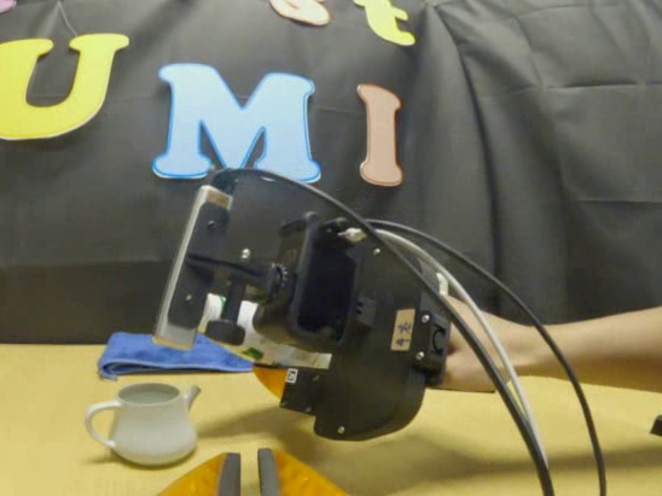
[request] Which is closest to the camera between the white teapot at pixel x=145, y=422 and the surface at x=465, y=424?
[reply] the white teapot at pixel x=145, y=422
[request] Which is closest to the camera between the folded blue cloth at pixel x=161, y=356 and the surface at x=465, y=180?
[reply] the folded blue cloth at pixel x=161, y=356
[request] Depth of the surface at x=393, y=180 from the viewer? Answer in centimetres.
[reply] Approximately 103.4 cm.
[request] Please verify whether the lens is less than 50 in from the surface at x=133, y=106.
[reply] Yes.
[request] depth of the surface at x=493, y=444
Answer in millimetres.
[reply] It's about 362 mm away.
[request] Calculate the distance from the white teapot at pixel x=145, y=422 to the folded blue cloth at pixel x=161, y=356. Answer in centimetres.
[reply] About 31.0 cm, straight-line.
